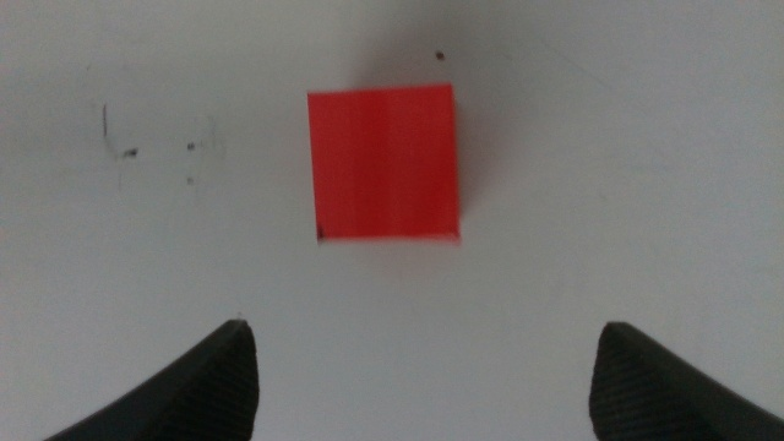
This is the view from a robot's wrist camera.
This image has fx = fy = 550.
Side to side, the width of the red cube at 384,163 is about 0.049 metres.
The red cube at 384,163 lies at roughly 0.184 metres from the camera.
